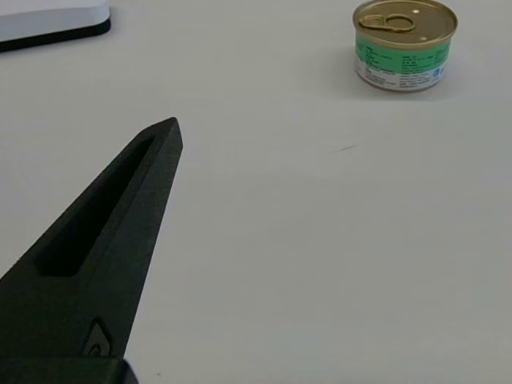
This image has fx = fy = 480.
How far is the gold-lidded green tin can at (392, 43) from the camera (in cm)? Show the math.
Real size ~ 6.7 cm
Opposite edges: (355, 43), (450, 43)
Apparent size = 450 - 355 = 95 px
Distance = focal length * real size / apparent size = 480 * 6.7 / 95 = 33.9 cm
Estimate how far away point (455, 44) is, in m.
0.398
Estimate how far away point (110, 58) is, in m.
0.394
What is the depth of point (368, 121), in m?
0.330
